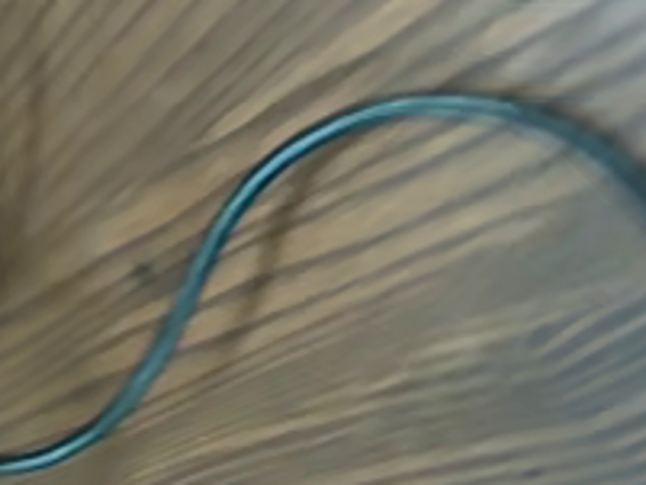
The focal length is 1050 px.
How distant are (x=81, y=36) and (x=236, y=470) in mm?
121

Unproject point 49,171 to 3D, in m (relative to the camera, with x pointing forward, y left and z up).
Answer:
(0.289, 0.077, 0.020)

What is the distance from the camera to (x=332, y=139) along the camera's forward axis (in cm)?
23.6

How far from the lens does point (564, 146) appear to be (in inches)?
8.24

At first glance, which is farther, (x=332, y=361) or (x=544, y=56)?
(x=332, y=361)

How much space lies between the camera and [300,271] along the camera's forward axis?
0.249 meters

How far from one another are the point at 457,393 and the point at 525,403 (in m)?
0.014

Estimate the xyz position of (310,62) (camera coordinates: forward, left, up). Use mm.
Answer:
(235, 4, 39)

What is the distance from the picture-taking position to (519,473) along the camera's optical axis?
9.04 inches

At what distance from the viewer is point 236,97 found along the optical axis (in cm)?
24.8

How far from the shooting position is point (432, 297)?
0.758 ft

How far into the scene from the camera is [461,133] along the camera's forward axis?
219mm

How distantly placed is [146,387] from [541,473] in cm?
11.0

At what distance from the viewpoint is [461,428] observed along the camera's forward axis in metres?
0.234

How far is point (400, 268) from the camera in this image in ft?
0.768

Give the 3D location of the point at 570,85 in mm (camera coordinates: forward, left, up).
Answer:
(206, -44, 29)

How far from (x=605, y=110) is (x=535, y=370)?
54mm

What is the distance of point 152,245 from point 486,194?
0.093m

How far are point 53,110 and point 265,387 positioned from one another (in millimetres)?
97
